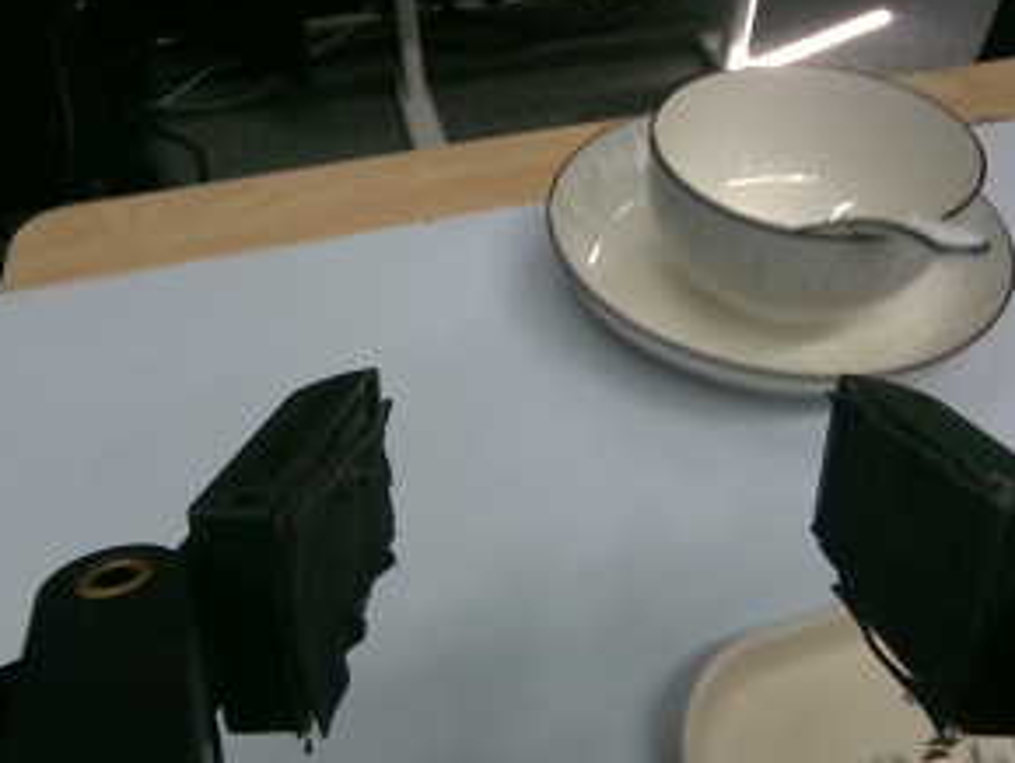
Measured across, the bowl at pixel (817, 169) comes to 4.2 in.
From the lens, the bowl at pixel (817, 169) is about 12.2 in away.
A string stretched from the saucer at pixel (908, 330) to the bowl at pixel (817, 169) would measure 3.0 in.
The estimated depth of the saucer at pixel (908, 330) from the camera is 11.3 in.
